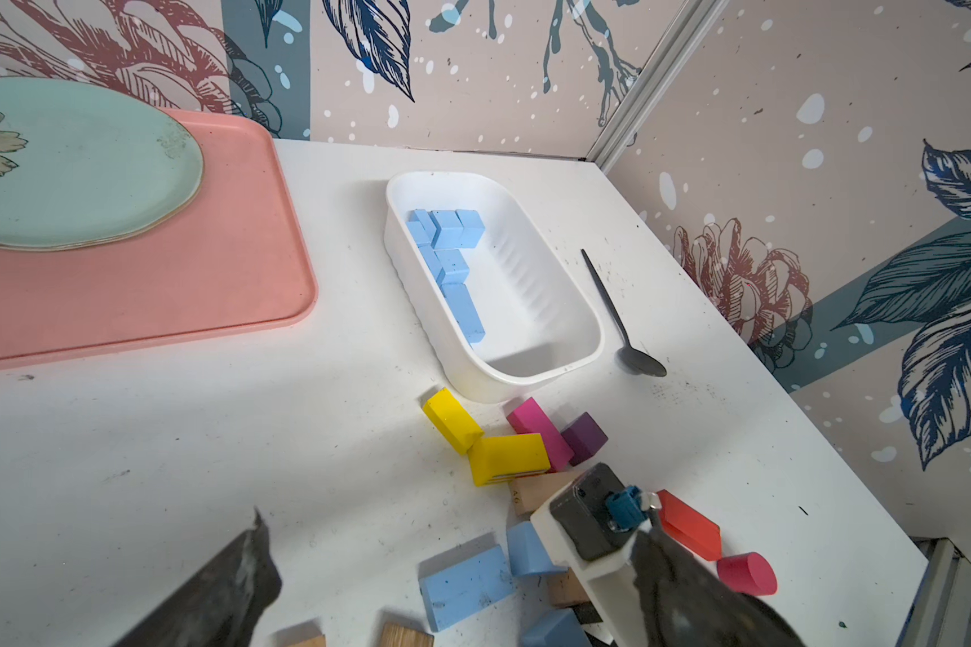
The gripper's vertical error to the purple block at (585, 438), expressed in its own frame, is 0.142 meters down.
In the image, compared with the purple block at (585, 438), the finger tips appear lower.
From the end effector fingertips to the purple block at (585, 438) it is 0.270 meters.
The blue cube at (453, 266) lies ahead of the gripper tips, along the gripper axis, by 0.314 meters.
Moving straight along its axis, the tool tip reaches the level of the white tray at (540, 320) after 0.328 meters.
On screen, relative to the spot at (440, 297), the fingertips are lower.
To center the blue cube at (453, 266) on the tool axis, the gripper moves 0.005 meters right and 0.033 meters down.
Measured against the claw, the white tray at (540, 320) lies right.
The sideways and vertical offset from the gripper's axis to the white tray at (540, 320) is 0.103 meters right and 0.098 meters down.
